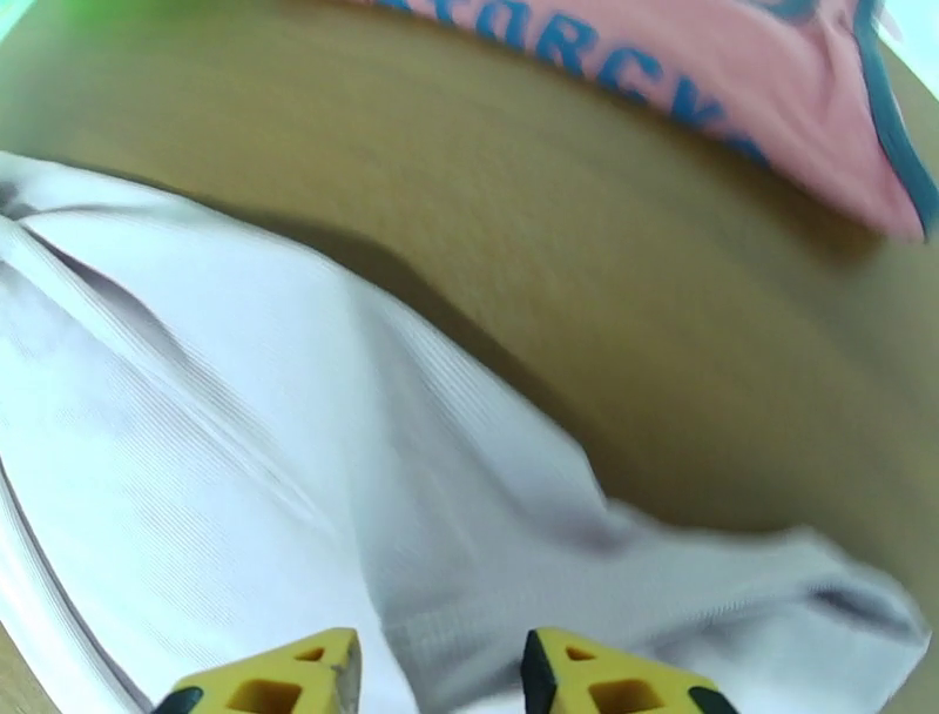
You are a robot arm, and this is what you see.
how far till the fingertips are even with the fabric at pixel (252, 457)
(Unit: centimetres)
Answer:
5.8
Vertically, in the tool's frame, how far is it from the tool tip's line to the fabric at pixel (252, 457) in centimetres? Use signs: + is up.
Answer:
0.3
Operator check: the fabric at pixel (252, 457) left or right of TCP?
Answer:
left
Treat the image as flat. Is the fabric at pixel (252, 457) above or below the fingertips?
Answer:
above
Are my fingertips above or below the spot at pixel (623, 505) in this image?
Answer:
below
